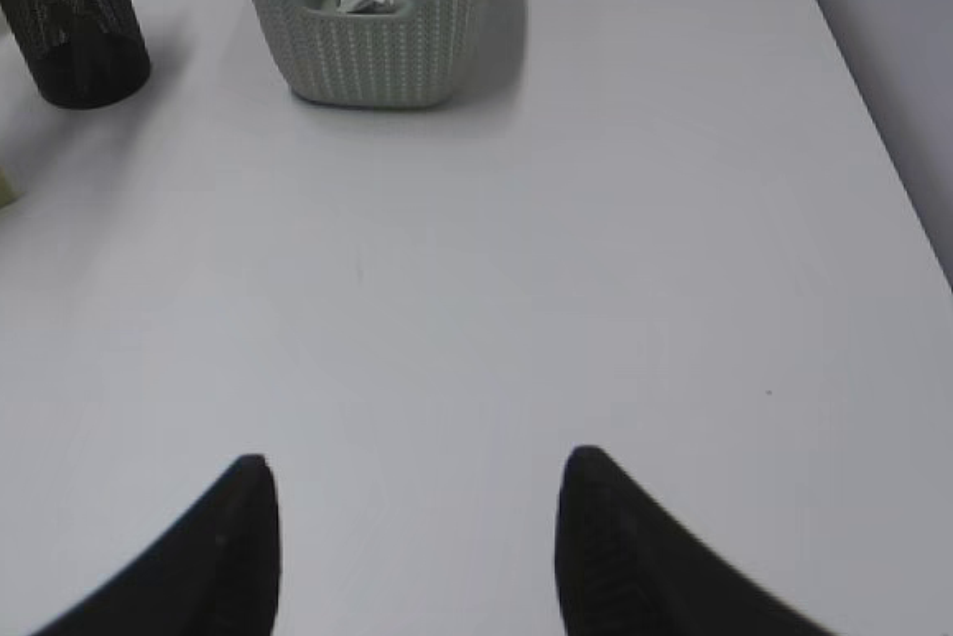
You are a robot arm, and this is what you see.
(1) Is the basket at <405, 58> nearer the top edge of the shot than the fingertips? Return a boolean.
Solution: true
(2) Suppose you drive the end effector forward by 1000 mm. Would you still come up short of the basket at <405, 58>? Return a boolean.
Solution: false
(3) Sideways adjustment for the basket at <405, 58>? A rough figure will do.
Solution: left 2 mm
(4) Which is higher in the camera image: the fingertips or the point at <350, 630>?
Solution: the fingertips
